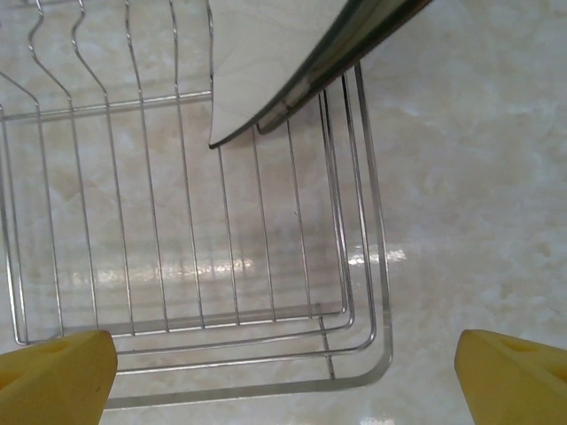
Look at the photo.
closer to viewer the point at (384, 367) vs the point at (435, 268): the point at (384, 367)
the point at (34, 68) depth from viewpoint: 32.0cm
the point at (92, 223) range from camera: 31.6cm
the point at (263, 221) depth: 30.9cm
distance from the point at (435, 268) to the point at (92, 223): 30.9cm
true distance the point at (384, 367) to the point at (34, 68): 38.6cm
